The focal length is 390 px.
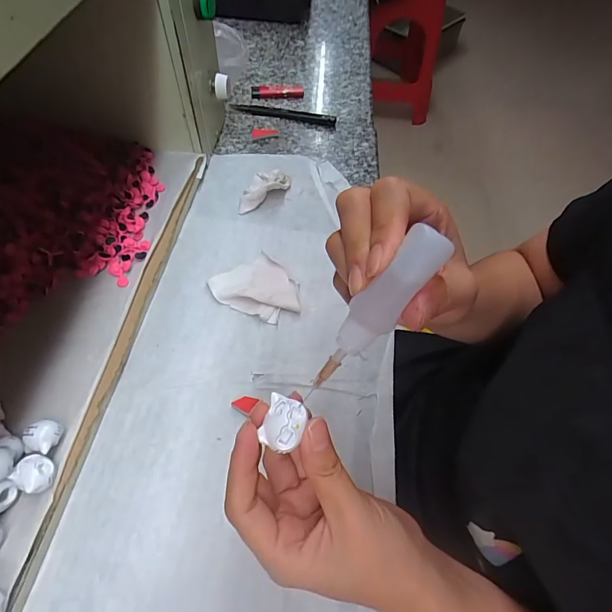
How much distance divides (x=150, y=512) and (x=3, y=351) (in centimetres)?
18.4

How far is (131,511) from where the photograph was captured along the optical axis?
10.66 inches

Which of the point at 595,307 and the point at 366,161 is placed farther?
the point at 366,161

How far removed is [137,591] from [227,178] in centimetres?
40.9

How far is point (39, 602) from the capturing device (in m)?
0.245

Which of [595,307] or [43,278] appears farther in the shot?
[43,278]

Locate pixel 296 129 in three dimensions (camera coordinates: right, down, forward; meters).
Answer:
(-0.013, -0.251, 0.552)

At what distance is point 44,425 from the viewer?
0.269 meters

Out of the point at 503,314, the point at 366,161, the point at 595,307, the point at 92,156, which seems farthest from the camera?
the point at 366,161

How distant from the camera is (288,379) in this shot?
33.0 centimetres

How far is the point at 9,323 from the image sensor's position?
332mm

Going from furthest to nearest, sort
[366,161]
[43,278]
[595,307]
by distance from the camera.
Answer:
[366,161] > [43,278] > [595,307]

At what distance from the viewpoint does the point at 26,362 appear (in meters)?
0.319

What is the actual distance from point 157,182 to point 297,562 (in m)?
0.392

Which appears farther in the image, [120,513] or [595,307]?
[120,513]

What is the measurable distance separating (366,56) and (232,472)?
0.813 meters

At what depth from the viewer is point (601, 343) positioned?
230 mm

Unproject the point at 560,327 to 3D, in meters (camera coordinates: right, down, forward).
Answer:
(0.168, 0.014, 0.256)

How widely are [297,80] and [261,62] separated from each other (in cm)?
8.2

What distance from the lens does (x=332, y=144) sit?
21.09 inches

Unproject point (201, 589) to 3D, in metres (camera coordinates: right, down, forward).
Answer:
(-0.067, 0.181, 0.248)

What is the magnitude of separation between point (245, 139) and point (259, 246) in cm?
20.6

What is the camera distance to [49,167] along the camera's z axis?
1.342ft
